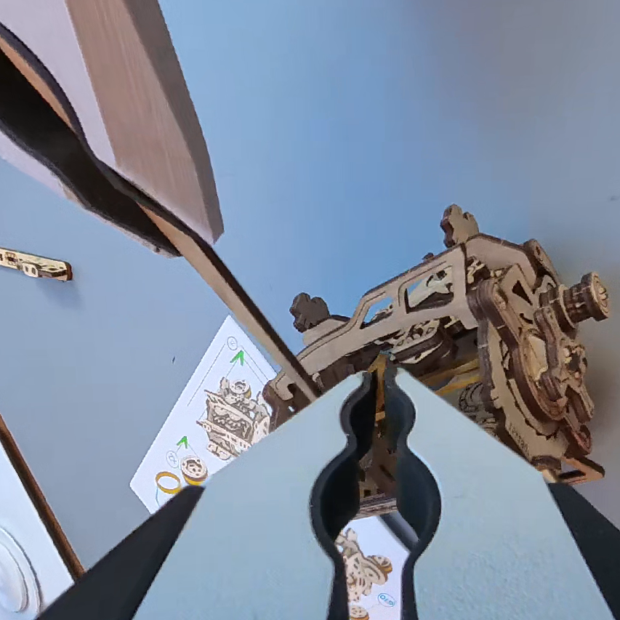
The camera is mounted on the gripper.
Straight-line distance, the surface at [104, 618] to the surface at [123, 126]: 8 cm.
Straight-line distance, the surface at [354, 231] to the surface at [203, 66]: 10 cm.
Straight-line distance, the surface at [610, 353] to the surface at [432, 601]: 13 cm.
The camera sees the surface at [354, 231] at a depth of 23 cm.
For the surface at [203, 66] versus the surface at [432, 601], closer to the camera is the surface at [432, 601].
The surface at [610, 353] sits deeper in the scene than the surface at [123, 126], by 6 cm.
